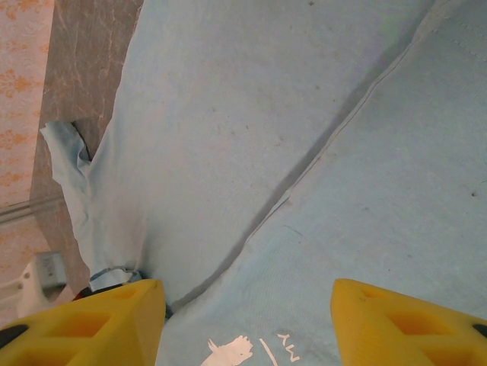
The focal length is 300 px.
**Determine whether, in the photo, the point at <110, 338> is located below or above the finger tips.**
below

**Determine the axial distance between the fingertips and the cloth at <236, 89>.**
around 15.7 centimeters

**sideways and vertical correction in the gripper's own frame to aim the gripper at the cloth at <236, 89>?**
0.8 centimeters left, 3.7 centimeters up

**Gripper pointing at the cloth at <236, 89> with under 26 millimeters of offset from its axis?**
nope

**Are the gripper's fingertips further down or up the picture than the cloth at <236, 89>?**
down

